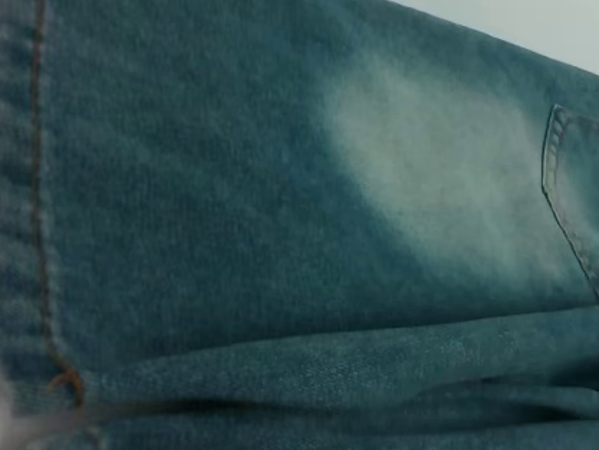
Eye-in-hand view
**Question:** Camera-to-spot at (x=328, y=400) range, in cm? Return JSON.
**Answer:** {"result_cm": 23.0}

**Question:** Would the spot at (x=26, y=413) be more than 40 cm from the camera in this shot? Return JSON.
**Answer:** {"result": false}

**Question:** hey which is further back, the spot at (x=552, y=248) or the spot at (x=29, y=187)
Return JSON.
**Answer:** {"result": "spot at (x=552, y=248)"}

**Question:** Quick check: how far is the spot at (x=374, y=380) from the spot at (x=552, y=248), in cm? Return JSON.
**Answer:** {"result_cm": 15.9}

